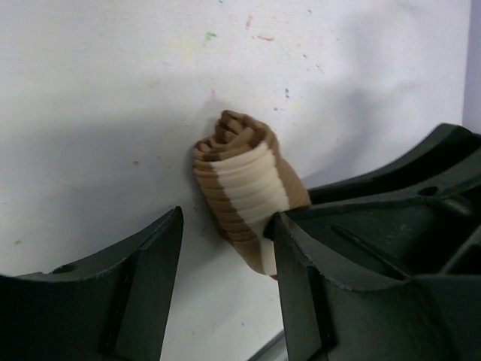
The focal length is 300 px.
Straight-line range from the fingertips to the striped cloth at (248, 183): 2.4 centimeters.
